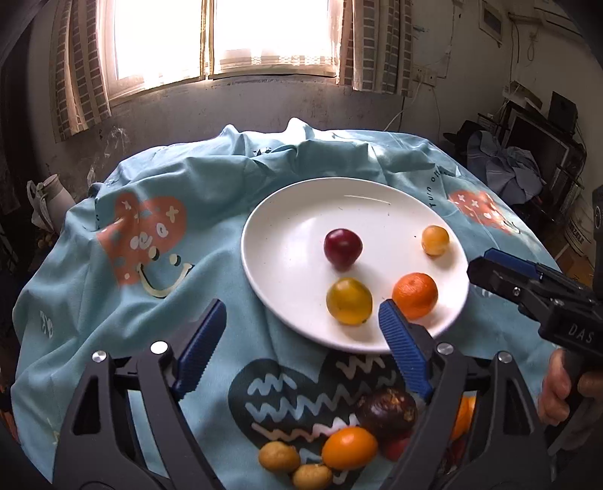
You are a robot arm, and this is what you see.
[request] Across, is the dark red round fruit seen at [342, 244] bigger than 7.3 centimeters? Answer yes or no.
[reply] No
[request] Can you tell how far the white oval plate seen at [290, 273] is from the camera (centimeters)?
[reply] About 23.7 centimeters
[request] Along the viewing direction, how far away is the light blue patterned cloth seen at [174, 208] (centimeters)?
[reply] About 26.6 centimeters
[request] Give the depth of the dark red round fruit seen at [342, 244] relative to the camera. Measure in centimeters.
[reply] About 22.3 centimeters
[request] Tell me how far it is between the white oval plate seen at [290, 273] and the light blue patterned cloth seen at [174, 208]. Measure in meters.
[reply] About 0.172 meters
